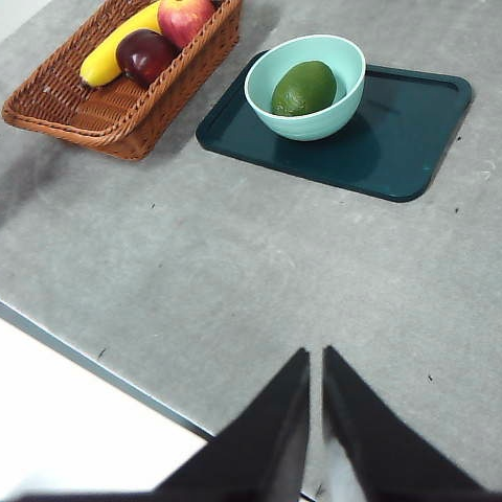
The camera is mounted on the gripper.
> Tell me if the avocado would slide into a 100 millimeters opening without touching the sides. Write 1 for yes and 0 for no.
1
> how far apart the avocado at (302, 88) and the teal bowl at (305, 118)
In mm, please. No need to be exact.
41 millimeters
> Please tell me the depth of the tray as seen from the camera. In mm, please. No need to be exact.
466 millimeters
